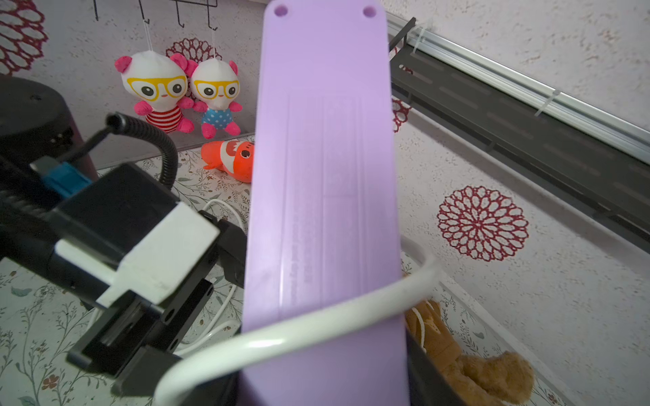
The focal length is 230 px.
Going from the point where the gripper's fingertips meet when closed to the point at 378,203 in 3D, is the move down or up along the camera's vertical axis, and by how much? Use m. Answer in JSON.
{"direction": "up", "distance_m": 0.049}

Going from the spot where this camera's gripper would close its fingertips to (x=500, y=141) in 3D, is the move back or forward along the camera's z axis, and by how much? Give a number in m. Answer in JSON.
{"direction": "forward", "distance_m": 0.251}

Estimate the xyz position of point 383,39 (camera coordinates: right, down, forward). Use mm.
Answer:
(26, -62, 95)

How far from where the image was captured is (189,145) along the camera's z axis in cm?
68.2

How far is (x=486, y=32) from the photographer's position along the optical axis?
40.0 cm

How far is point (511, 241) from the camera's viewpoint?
19.00 inches

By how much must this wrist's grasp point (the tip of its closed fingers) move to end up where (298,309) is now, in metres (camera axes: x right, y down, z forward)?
(-0.008, -0.017, -0.021)

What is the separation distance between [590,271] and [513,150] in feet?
0.945

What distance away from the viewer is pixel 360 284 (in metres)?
0.077

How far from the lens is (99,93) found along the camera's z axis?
515 mm

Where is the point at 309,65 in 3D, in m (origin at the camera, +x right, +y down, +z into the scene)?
(-0.005, -0.049, 0.090)

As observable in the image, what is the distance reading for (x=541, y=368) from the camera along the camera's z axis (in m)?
0.516

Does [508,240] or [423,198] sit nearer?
[508,240]

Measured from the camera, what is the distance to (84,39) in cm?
45.2

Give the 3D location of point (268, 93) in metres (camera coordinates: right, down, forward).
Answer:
(-0.021, -0.038, 0.087)

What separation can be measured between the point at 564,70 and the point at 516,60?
66 mm

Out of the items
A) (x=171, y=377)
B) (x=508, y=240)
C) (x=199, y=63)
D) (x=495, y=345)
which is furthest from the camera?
(x=199, y=63)

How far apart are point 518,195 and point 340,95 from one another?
526mm

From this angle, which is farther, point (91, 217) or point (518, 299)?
point (518, 299)

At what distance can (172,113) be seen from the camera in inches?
22.81

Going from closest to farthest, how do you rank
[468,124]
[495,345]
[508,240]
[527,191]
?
[468,124] → [527,191] → [508,240] → [495,345]

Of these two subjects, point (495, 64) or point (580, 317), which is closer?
point (495, 64)

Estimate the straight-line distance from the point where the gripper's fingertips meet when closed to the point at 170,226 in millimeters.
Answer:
81

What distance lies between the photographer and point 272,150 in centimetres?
8.3

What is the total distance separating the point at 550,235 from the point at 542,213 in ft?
0.144

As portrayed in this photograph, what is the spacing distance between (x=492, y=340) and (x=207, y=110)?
2.967 feet

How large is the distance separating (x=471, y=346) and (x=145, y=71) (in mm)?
904
